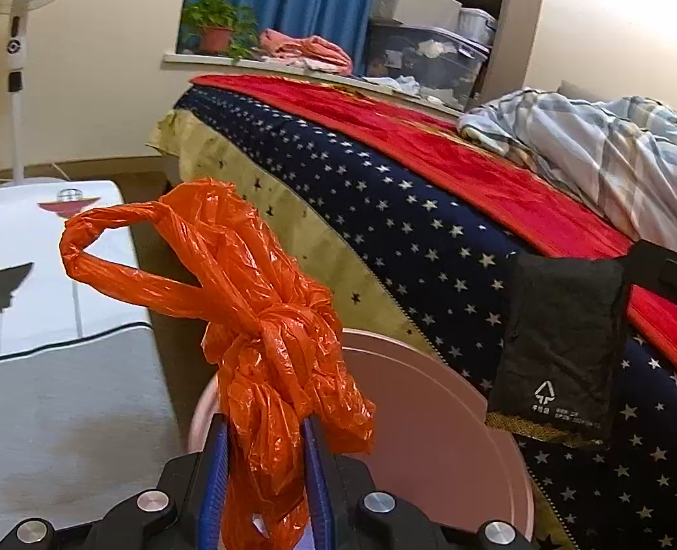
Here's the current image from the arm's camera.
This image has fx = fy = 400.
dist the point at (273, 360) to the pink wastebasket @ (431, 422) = 266 mm
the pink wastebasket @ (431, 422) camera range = 340 mm
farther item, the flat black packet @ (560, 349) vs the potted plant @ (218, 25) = the potted plant
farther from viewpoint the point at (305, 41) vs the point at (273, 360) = the point at (305, 41)
